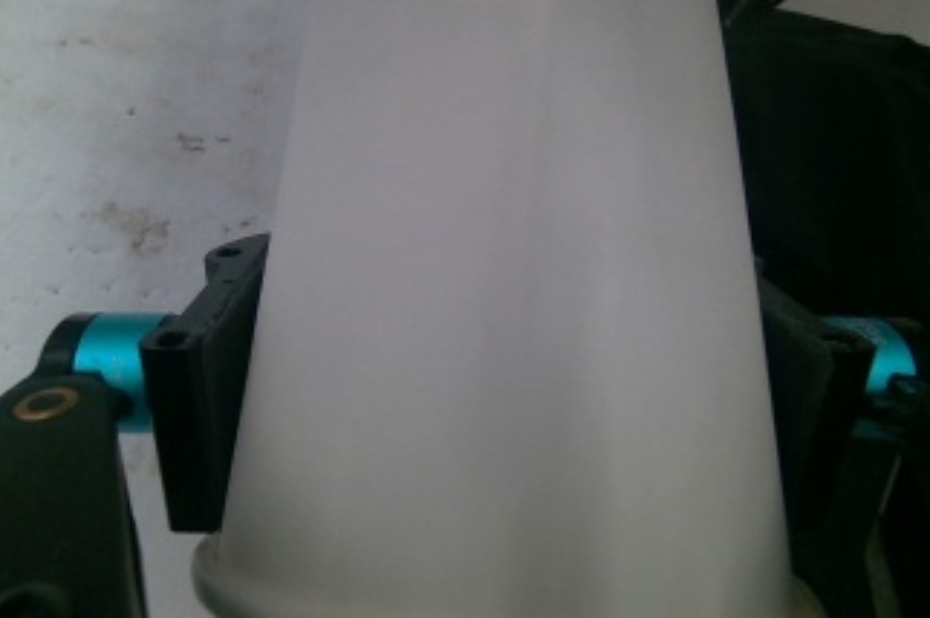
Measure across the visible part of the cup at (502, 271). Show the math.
Physical size ≈ 5.8 cm
Endpoints: (267, 271), (752, 271)
Apparent size = 752 - 267 = 485 px
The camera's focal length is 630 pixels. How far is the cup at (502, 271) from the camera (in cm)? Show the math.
Distance from the camera = focal length · physical size / apparent size = 630 · 5.8 / 485 = 7.5 cm
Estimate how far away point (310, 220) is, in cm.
7.6
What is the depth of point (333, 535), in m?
0.065
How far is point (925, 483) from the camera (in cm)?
6.4
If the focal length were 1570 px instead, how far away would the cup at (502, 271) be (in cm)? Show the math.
Distance from the camera = focal length · physical size / apparent size = 1570 · 5.8 / 485 = 18.8 cm
